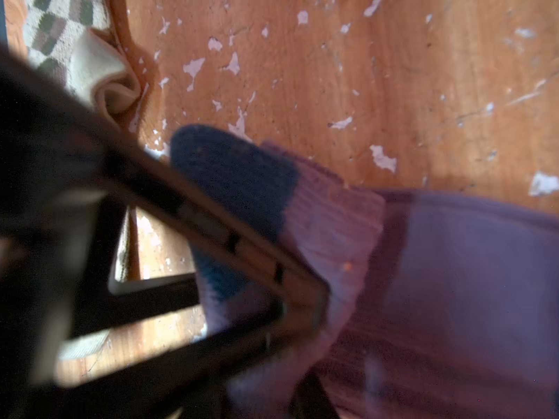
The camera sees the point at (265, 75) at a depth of 10.5 cm.
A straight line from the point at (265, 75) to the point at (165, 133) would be 6.3 cm long.
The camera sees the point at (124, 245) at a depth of 13.2 cm.
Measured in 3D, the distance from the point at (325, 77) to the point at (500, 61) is 5.4 cm.
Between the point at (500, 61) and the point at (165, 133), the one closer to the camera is the point at (500, 61).
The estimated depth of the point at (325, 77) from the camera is 9.7 cm.
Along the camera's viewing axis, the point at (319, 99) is 9.9 cm out.
